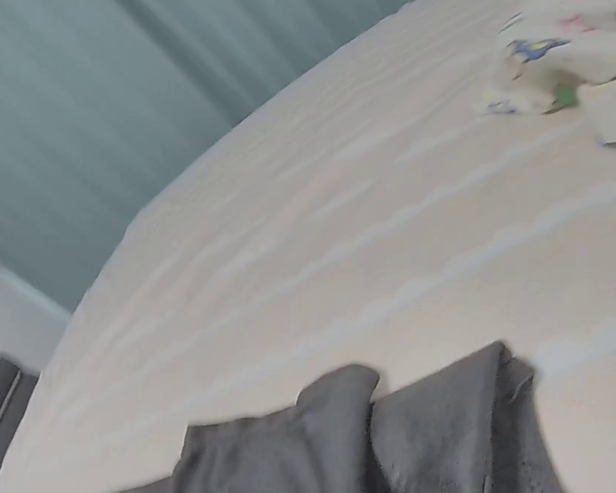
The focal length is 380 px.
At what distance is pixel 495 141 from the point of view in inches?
10.50

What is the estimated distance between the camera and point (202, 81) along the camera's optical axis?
1489mm

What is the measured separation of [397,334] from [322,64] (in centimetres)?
101.6

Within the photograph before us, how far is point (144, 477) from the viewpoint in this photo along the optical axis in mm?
260

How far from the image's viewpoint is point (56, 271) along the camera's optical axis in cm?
216.6

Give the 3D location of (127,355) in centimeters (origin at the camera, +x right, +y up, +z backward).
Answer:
(-24.0, -13.2, -46.7)

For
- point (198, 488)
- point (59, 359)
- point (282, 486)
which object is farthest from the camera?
point (59, 359)

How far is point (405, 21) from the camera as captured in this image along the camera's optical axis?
82.0 cm

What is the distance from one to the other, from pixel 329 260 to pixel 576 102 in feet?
0.70

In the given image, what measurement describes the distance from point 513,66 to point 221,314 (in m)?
0.31

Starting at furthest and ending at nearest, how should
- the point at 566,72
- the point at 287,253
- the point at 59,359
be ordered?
the point at 59,359
the point at 287,253
the point at 566,72

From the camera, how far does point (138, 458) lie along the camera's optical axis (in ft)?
0.94

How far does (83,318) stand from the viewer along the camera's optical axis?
3.000ft

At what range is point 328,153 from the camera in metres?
0.46

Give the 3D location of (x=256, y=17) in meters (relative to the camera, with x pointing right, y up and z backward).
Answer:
(-0.180, 0.817, -1.334)

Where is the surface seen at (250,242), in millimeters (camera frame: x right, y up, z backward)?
(-62, 5, -423)

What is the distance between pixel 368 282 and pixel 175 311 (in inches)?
11.24

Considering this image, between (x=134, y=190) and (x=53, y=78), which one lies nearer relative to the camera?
(x=53, y=78)

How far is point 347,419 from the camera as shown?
0.15 metres

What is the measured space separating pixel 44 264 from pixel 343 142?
2355 millimetres

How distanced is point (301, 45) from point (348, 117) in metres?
1.03

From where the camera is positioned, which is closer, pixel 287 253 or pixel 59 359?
pixel 287 253

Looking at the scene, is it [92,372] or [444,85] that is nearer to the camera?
[444,85]
